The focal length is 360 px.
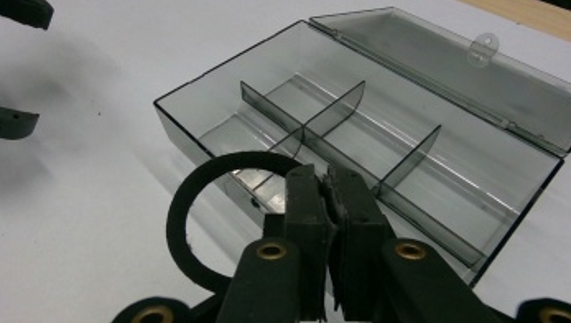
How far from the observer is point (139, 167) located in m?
0.236

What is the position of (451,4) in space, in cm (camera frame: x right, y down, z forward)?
(16.1, -15.3, 34.8)

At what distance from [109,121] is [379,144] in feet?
0.635

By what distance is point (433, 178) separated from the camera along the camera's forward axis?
219 mm

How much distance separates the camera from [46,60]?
312 mm

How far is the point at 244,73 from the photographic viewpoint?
24.3cm

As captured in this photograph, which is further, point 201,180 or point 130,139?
point 130,139

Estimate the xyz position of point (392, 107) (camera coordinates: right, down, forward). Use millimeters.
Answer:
(72, -36, 241)

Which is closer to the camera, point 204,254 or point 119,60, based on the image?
point 204,254

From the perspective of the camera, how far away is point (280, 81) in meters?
0.278

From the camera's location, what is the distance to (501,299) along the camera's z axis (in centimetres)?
17.5

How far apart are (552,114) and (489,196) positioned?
0.094 m

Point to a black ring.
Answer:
(191, 216)

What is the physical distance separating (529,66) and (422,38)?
86 mm

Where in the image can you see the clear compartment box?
(191,129)

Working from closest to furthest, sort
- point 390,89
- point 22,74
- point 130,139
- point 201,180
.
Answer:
point 201,180 → point 390,89 → point 130,139 → point 22,74

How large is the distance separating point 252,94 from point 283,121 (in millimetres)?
30

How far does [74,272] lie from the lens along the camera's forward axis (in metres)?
0.191

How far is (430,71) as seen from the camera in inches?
11.02
